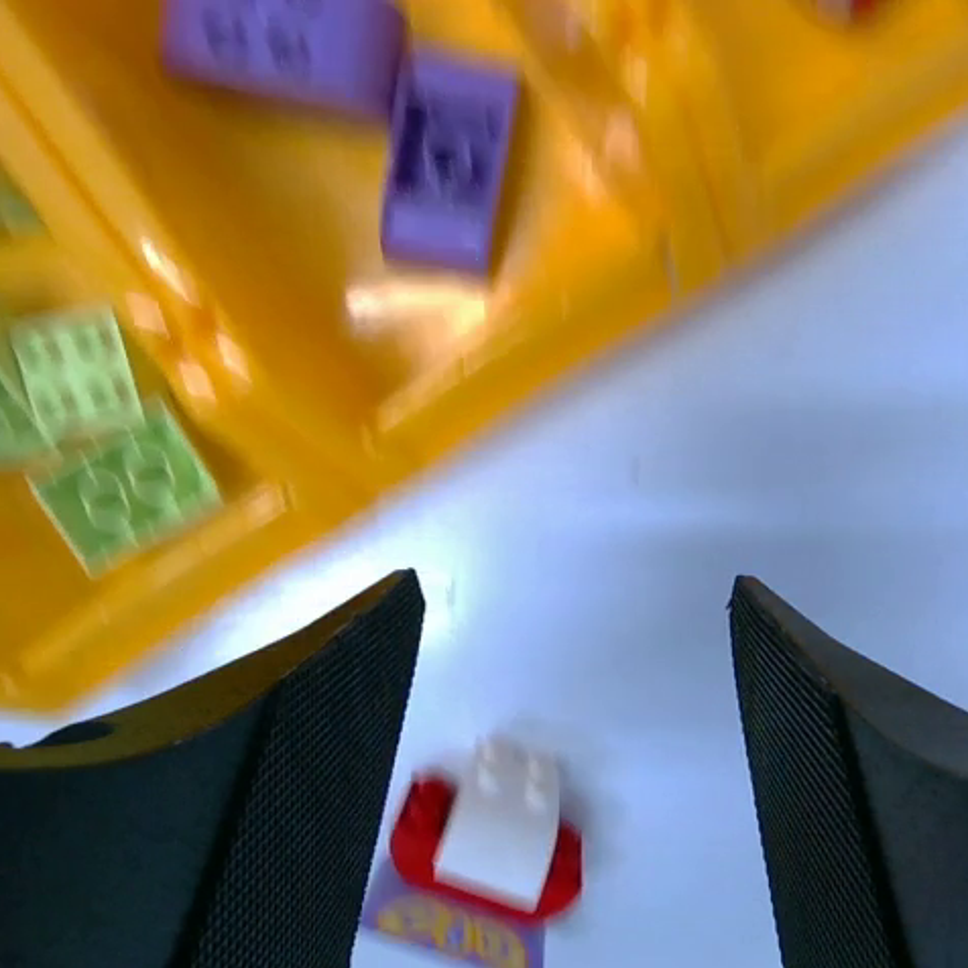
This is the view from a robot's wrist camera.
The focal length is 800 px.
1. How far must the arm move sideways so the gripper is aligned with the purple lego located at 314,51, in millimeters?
70 mm left
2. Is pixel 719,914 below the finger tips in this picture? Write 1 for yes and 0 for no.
1
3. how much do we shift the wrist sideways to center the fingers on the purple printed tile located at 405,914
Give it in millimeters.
56 mm left
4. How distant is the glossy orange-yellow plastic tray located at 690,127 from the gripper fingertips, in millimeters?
108 mm
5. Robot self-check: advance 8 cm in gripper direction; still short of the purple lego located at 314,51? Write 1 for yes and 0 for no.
1
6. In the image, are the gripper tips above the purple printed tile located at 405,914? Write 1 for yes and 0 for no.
1
